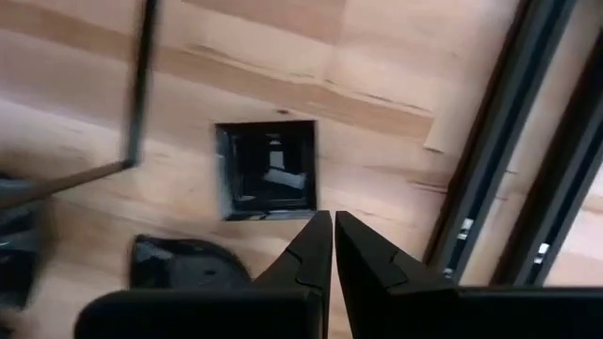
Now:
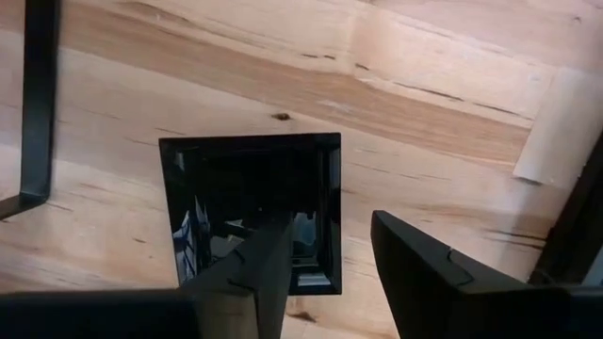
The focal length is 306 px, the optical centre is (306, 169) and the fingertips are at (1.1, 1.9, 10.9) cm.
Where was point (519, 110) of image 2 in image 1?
[426, 107]
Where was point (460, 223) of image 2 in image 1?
[393, 178]
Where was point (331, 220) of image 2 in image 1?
[313, 174]
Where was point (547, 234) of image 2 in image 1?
[448, 184]
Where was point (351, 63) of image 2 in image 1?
[324, 80]
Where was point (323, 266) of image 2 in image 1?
[310, 204]
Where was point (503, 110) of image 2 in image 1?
[416, 107]
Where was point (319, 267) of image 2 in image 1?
[308, 205]
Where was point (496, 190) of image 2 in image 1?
[413, 156]
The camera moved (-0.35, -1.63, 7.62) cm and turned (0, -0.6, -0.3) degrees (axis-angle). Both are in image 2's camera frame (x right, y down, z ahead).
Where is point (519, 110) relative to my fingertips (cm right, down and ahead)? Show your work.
Match in image 1: (426, 107)
Lens distortion: small
Corrected for the turn = (426, 107) rotated by (0, 0.6, 0.3) degrees = (430, 107)
Parallax in x = 430 - 519 = -89 px
Pixels from centre = 430 - 306 = 124 px
Depth = (focal length * move right - pixels from centre * move ahead) / parallax = (306 * (-0.35) - 124 * 7.62) / (-89) = (-107.1 - 944.88) / (-89) = -1051.98 / (-89) = 11.8 cm
Right of the camera = (x - centre x) * depth / focal length = (519 - 306) * 11.8 / 306 = 8.2 cm
Down from the camera = (y - centre y) * depth / focal length = (110 - 169) * 11.8 / 306 = -2.3 cm
From the fingertips = (right, down, depth) - fingertips = (8.2, -2.3, 11.8) - (1.1, 1.9, 10.9) = (7.1, -4.2, 0.9) cm
Is that point where the fingertips would close? no
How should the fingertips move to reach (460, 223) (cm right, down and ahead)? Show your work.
Match in image 1: (393, 178)
Lens distortion: small
Corrected for the turn = (393, 178) rotated by (0, 0.6, 0.3) degrees = (396, 178)
Parallax in x = 396 - 460 = -64 px
Pixels from centre = 396 - 306 = 90 px
Depth = (focal length * move right - pixels from centre * move ahead) / parallax = (306 * (-0.35) - 90 * 7.62) / (-64) = (-107.1 - 685.8) / (-64) = -792.9 / (-64) = 12.4 cm
Right of the camera = (x - centre x) * depth / focal length = (460 - 306) * 12.4 / 306 = 6.2 cm
Down from the camera = (y - centre y) * depth / focal length = (223 - 169) * 12.4 / 306 = 2.2 cm
From the fingertips = (right, down, depth) - fingertips = (6.2, 2.2, 12.4) - (1.1, 1.9, 10.9) = (5.1, 0.3, 1.5) cm
Is that point where the fingertips would close? no
